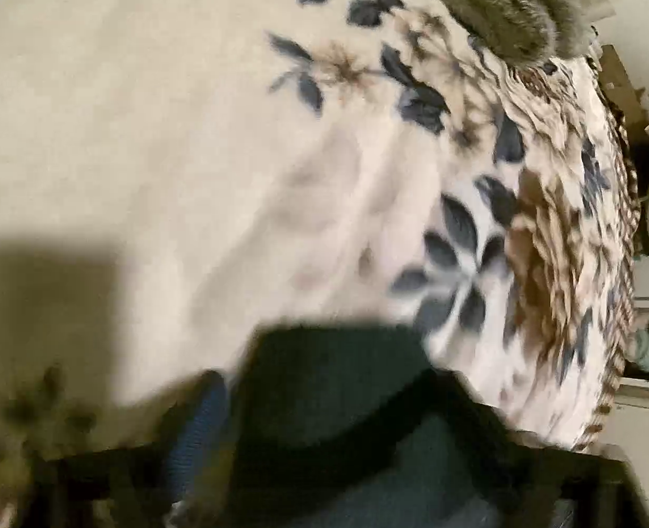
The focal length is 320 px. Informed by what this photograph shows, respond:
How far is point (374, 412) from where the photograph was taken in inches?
4.17

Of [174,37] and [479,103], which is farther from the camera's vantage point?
[479,103]

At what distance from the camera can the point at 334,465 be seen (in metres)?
0.095

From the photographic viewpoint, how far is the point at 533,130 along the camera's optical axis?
19.8 centimetres

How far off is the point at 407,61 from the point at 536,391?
0.234m

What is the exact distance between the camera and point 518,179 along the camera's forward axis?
0.179 m

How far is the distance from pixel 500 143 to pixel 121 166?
20.1 centimetres

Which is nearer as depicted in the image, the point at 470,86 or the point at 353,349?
the point at 353,349

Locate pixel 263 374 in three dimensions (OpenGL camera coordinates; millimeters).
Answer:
(-21, -38, -105)

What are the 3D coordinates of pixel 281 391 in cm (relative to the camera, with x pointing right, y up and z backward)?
(-1.5, -4.3, -10.3)

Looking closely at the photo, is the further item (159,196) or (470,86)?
(470,86)

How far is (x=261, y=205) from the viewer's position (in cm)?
10.9

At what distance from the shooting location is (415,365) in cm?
12.1

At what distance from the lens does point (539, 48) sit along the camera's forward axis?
17.6 cm

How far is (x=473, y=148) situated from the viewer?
160mm

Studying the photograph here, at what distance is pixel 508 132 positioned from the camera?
17.8cm

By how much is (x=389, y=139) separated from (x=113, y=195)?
113 mm

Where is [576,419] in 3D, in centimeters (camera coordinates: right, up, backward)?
(26.9, -16.1, -23.4)

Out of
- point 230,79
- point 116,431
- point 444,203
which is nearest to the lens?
point 116,431

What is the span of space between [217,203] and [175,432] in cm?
7.1

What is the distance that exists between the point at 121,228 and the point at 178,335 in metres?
0.040

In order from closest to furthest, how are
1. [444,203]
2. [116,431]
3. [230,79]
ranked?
[116,431] < [230,79] < [444,203]

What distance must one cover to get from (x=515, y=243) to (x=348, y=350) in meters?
0.130
